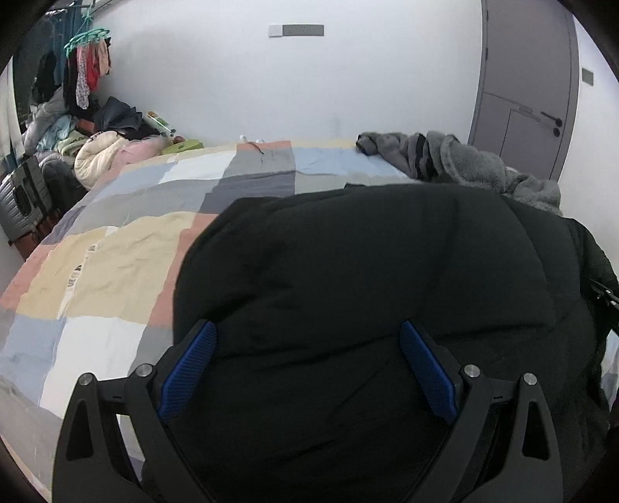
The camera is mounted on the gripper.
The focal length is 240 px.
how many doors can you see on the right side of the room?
One
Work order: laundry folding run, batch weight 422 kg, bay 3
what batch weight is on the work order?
The batch weight is 422 kg.
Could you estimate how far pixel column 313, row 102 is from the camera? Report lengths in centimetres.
131.7
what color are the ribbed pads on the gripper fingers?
Blue
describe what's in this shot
A black padded garment lies on a bed with a multicolored patchwork sheet in front of a two-fingered gripper, with piled clothes and a grey door in the background.
